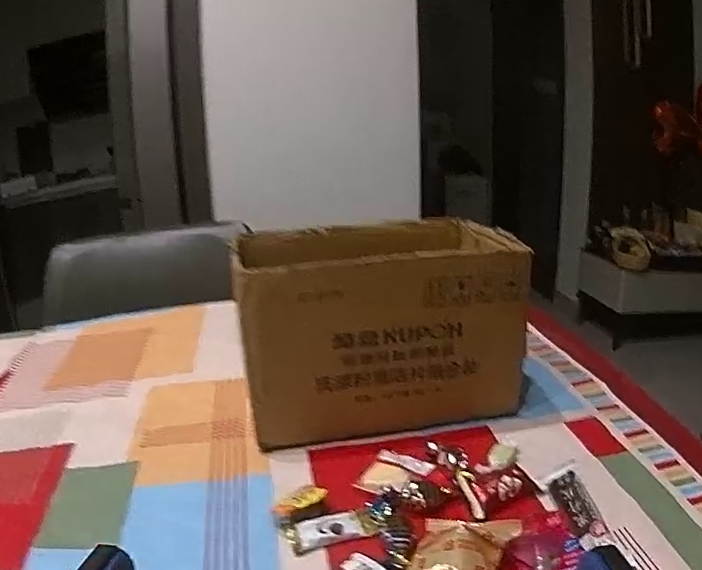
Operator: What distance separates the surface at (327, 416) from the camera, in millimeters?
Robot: ~425 millimeters.
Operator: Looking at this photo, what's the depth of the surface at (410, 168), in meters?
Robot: ~1.571 meters.
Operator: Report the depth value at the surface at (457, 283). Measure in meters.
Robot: ~0.412 meters.
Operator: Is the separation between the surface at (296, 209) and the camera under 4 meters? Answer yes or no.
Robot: Yes.
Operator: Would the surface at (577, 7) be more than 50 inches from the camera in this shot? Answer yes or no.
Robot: Yes.
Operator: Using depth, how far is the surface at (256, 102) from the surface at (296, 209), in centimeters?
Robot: ~32.9 centimeters.
